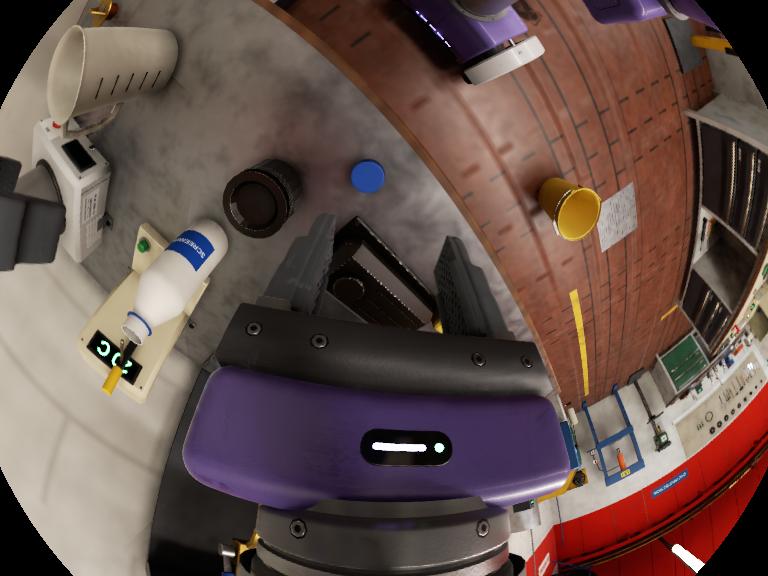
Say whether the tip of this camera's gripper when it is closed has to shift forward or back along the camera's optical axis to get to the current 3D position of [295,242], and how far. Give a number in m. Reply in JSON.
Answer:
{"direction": "back", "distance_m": 0.042}

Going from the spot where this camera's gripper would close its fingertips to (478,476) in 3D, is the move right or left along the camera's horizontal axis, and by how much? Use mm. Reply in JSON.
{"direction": "right", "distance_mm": 17}

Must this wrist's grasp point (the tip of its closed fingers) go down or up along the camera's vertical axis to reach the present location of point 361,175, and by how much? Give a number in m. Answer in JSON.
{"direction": "up", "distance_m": 0.097}

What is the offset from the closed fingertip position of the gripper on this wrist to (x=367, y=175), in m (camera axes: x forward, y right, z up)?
(0.110, -0.021, 0.097)

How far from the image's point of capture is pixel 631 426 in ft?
7.65

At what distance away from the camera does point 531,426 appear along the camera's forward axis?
0.05 meters

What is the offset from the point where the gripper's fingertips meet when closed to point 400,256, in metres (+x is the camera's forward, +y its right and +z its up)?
(0.198, 0.020, 0.017)

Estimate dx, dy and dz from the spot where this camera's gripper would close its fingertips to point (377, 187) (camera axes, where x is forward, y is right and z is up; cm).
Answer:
(11.9, -1.0, 8.6)

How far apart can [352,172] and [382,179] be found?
1.34 inches

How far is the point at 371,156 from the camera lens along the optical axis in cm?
26.2

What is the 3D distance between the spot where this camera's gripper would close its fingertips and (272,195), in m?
0.16

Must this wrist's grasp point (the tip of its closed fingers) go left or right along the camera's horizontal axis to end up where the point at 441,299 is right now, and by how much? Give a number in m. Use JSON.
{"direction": "right", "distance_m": 0.029}

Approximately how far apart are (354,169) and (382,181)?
0.111 feet

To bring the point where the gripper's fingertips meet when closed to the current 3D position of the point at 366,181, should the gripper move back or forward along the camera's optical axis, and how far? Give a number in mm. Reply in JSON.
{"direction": "forward", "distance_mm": 115}

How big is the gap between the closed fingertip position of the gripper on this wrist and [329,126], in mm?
185

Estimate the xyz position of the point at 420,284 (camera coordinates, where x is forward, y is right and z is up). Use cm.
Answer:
(37.0, 5.3, 0.5)

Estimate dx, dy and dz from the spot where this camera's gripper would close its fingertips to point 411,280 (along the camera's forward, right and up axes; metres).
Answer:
(0.215, 0.037, -0.015)

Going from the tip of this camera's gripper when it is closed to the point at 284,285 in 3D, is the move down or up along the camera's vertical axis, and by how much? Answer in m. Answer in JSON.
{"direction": "down", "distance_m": 0.025}

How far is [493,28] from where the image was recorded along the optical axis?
424 mm

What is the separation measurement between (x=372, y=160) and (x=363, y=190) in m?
0.04
